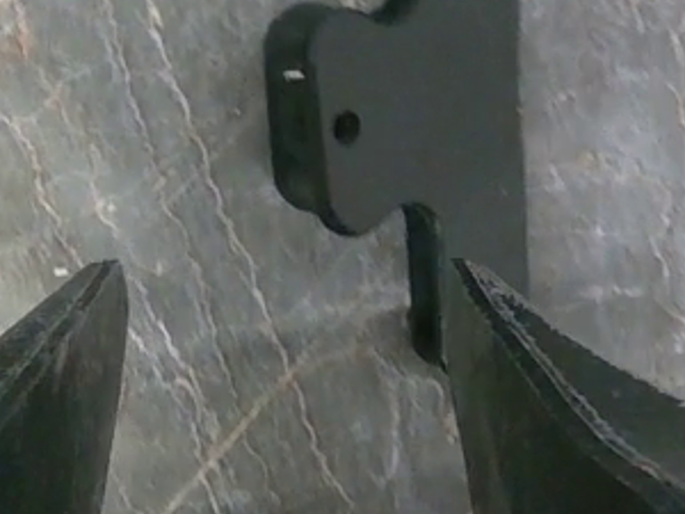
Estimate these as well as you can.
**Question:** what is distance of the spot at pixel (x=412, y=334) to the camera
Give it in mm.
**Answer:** 189 mm

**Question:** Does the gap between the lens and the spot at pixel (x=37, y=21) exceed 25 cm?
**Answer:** no

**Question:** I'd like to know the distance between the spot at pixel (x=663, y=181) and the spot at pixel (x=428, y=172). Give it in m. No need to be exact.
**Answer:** 0.05 m

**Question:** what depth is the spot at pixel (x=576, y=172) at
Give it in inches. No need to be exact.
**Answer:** 7 in

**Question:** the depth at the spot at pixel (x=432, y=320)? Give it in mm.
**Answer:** 184 mm

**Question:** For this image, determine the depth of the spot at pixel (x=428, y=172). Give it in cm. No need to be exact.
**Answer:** 17 cm

